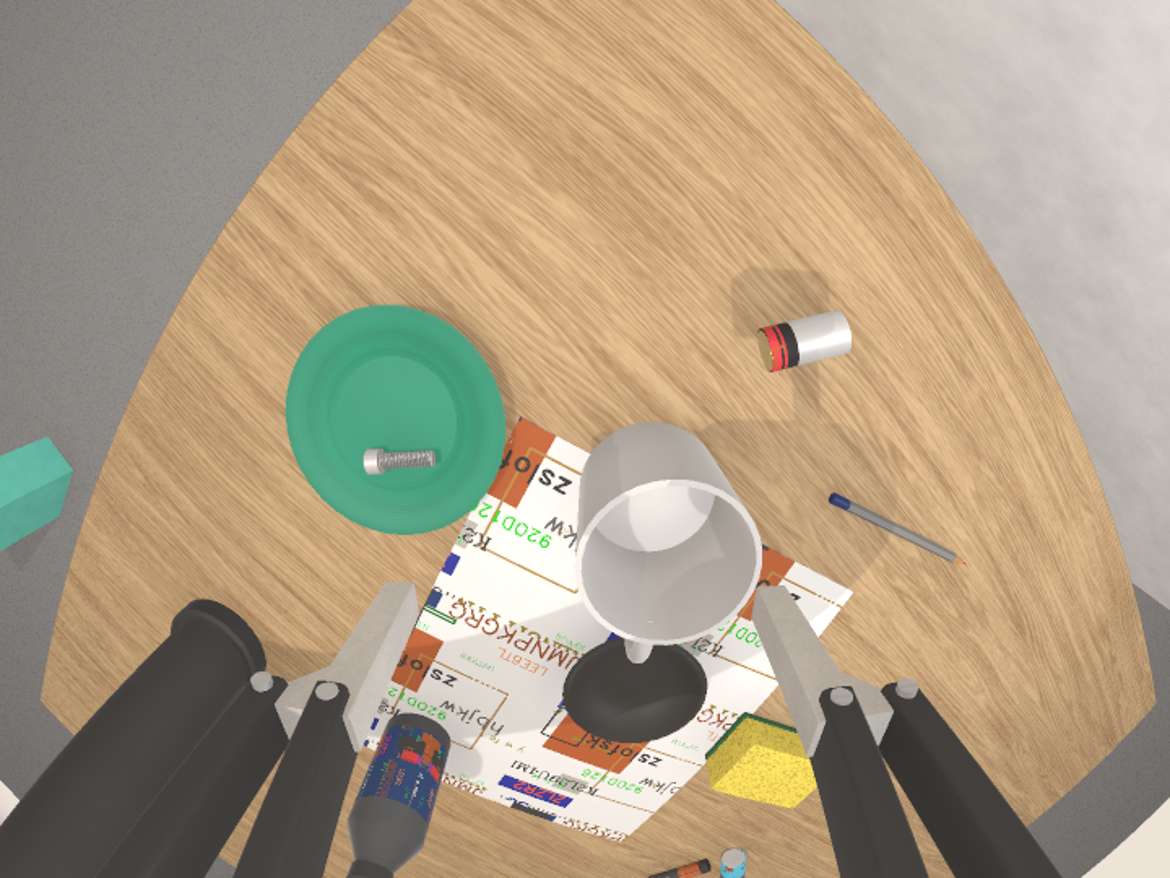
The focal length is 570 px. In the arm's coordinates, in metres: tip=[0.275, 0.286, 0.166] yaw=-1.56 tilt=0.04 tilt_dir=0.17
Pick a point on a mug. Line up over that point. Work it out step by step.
Mug: pixel (662, 538)
Where the gripper would land: (589, 414)
Error right in the image ~ 0.047 m
Error up in the image ~ -0.079 m
Image right, in the arm's axes = (cos(yaw), sin(yaw)) = (cos(-1.56), sin(-1.56)) = (0.011, -1.000)
Image up, in the arm's axes = (-sin(yaw), cos(yaw)) = (1.000, 0.011)
Move = error right * image right + error up * image up = 0.047 * (0.011, -1.000) + (-0.079) * (1.000, 0.011) = (-0.078, -0.048) m
New position = tip + move = (0.275, 0.286) + (-0.078, -0.048) = (0.197, 0.238) m
Length of the move = sqrt((-0.078)**2 + (-0.048)**2) = 0.092 m
Lined up before the move (within 0.02 m)? 0.092 >= 0.02, so no
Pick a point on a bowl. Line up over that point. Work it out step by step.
Bowl: pixel (634, 691)
Where the gripper would land: (589, 414)
Error right in the image ~ 0.036 m
Error up in the image ~ -0.205 m
Image right, in the arm's axes = (cos(yaw), sin(yaw)) = (cos(-1.56), sin(-1.56)) = (0.011, -1.000)
Image up, in the arm's axes = (-sin(yaw), cos(yaw)) = (1.000, 0.011)
Move = error right * image right + error up * image up = 0.036 * (0.011, -1.000) + (-0.205) * (1.000, 0.011) = (-0.205, -0.038) m
New position = tip + move = (0.275, 0.286) + (-0.205, -0.038) = (0.070, 0.248) m
Length of the move = sqrt((-0.205)**2 + (-0.038)**2) = 0.208 m
Lined up before the move (within 0.02 m)? 0.208 >= 0.02, so no
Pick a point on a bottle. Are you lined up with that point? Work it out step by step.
Bottle: pixel (397, 795)
Where the gripper would land: (589, 414)
Error right in the image ~ -0.128 m
Error up in the image ~ -0.246 m
Image right, in the arm's axes = (cos(yaw), sin(yaw)) = (cos(-1.56), sin(-1.56)) = (0.011, -1.000)
Image up, in the arm's axes = (-sin(yaw), cos(yaw)) = (1.000, 0.011)
Move = error right * image right + error up * image up = -0.128 * (0.011, -1.000) + (-0.246) * (1.000, 0.011) = (-0.247, 0.125) m
New position = tip + move = (0.275, 0.286) + (-0.247, 0.125) = (0.028, 0.411) m
Length of the move = sqrt((-0.247)**2 + 0.125**2) = 0.277 m
Lined up (within 0.02 m)? 0.277 >= 0.02, so no
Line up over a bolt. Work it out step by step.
Bolt: pixel (395, 460)
Where the gripper would land: (589, 414)
Error right in the image ~ -0.115 m
Error up in the image ~ -0.025 m
Image right, in the arm's axes = (cos(yaw), sin(yaw)) = (cos(-1.56), sin(-1.56)) = (0.011, -1.000)
Image up, in the arm's axes = (-sin(yaw), cos(yaw)) = (1.000, 0.011)
Move = error right * image right + error up * image up = -0.115 * (0.011, -1.000) + (-0.025) * (1.000, 0.011) = (-0.026, 0.115) m
New position = tip + move = (0.275, 0.286) + (-0.026, 0.115) = (0.249, 0.401) m
Length of the move = sqrt((-0.026)**2 + 0.115**2) = 0.118 m
Lined up before the move (within 0.02 m)? 0.118 >= 0.02, so no
